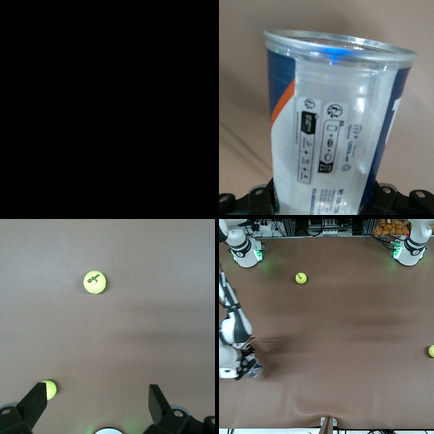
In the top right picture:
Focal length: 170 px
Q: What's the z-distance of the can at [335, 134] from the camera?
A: Approximately 77 millimeters.
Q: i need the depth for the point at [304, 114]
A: Approximately 75 millimeters.
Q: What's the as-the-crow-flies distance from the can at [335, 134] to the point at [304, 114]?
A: Approximately 16 millimeters.
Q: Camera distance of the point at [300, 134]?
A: Approximately 79 millimeters.
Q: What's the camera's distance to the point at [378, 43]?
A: Approximately 162 millimeters.
